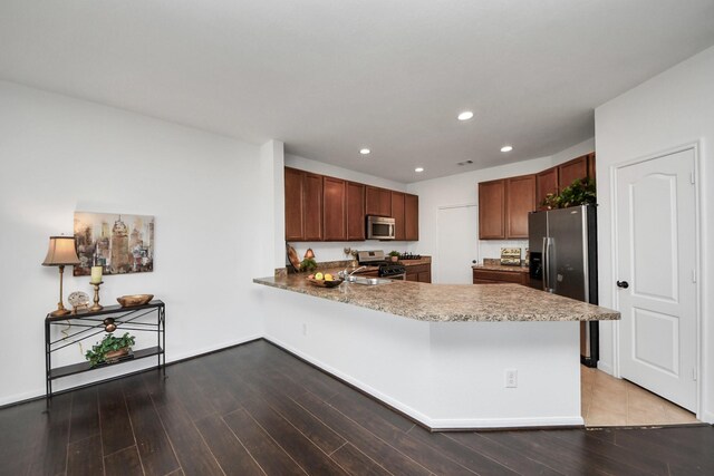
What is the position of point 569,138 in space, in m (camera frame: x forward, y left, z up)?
(3.63, -2.75, 1.28)

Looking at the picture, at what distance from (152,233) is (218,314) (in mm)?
1200

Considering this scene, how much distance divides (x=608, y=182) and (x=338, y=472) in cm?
340

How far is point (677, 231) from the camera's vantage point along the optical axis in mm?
2219

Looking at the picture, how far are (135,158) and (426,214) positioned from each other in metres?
4.89

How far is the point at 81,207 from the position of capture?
104 inches

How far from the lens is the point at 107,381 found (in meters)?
2.74

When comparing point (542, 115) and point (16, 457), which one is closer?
point (16, 457)

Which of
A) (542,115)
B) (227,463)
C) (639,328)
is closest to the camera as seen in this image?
(227,463)

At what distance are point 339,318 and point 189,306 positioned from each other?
1.85 m

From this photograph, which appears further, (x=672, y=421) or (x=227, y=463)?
(x=672, y=421)

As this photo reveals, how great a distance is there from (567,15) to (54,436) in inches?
170

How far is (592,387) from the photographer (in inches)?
98.7

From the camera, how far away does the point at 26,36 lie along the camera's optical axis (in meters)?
1.81

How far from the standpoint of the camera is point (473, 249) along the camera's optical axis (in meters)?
5.25

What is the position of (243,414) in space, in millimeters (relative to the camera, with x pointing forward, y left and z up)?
(2207, 891, -1386)

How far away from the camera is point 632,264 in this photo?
101 inches

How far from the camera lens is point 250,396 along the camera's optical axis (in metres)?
2.46

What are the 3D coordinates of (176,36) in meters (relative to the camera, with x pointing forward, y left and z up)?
(1.81, 1.16, 1.30)

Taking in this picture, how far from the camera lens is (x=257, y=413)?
2217 millimetres

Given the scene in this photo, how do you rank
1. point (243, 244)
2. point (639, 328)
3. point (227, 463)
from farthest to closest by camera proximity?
1. point (243, 244)
2. point (639, 328)
3. point (227, 463)

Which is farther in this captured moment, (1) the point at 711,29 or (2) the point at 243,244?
(2) the point at 243,244

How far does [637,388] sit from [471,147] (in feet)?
10.2
